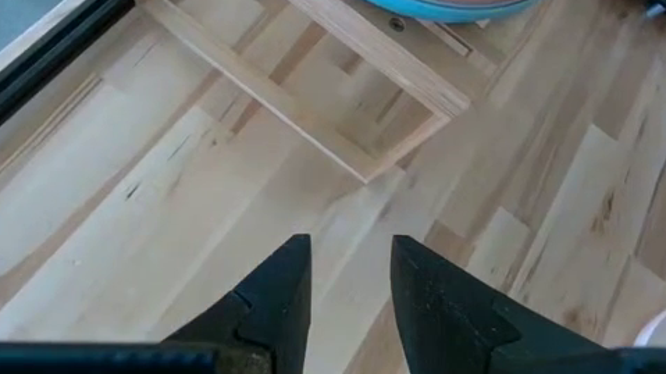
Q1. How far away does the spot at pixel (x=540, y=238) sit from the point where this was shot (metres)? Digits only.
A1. 0.421

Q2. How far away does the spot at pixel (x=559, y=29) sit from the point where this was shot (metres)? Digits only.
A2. 0.497

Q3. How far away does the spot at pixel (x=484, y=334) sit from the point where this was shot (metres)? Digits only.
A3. 0.063

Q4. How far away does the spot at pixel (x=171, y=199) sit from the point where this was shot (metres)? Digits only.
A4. 0.347

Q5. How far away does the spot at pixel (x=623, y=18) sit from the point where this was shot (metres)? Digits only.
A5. 0.526

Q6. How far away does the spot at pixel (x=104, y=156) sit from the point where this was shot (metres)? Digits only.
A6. 0.342

